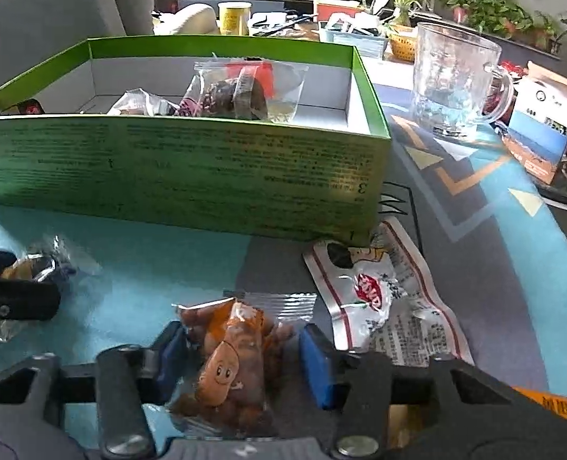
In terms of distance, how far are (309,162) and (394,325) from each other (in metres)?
0.085

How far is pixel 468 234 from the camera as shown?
0.238 m

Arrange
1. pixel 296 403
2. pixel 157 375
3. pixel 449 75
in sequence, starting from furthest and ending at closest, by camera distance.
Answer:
pixel 449 75 > pixel 296 403 > pixel 157 375

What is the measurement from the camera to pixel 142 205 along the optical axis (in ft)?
0.695

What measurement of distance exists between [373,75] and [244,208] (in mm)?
721

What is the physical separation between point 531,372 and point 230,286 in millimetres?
159

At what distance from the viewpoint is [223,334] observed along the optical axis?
0.124 metres

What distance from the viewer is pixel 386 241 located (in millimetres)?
204

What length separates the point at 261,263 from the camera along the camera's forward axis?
7.95 inches

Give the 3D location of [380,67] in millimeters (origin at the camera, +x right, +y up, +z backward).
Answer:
(241, 391, -871)

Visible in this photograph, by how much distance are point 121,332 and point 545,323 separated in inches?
8.74

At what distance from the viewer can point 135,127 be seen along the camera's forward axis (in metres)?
0.180

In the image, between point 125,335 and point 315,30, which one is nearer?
point 125,335

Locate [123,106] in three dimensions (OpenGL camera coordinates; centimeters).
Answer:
(-12.4, 9.8, -28.0)

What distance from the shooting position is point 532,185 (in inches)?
11.65

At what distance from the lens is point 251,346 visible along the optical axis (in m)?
0.117

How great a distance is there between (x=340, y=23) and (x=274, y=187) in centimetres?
93.2

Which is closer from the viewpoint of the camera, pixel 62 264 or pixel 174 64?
pixel 62 264

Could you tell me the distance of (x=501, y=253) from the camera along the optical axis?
0.738ft

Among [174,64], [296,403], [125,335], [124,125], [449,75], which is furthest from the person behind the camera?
[174,64]

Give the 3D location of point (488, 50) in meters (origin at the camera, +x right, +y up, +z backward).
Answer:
(0.189, 0.161, -0.293)

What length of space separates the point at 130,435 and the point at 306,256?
0.501 feet

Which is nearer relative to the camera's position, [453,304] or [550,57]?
[453,304]
